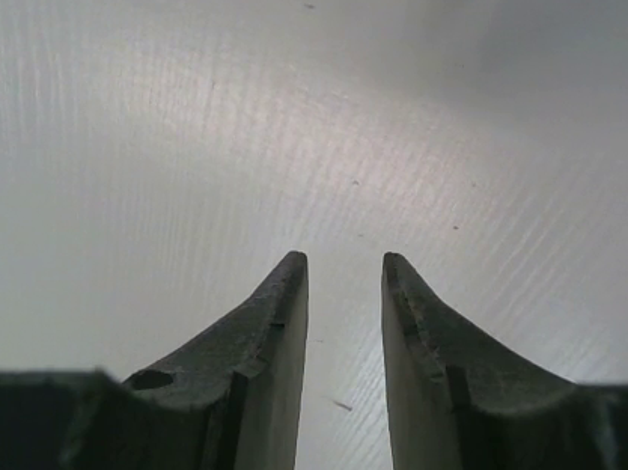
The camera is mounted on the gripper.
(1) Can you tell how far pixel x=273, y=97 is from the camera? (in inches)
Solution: 7
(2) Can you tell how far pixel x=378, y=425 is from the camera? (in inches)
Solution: 11
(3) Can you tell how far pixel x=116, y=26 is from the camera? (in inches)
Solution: 7
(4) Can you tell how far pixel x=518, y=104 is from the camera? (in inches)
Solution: 6
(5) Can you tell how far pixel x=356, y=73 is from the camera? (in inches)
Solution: 7
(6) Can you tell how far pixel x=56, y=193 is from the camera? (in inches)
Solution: 9
